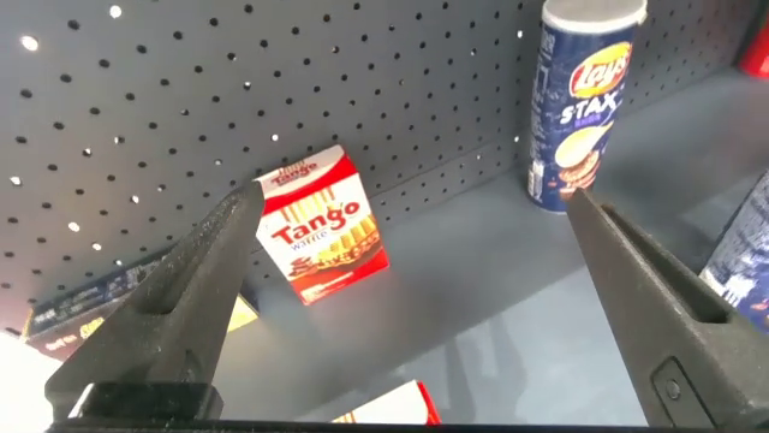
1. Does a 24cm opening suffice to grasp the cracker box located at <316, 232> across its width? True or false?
True.
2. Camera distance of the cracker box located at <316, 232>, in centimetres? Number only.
35.5
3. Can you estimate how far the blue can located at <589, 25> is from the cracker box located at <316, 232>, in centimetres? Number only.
27.1
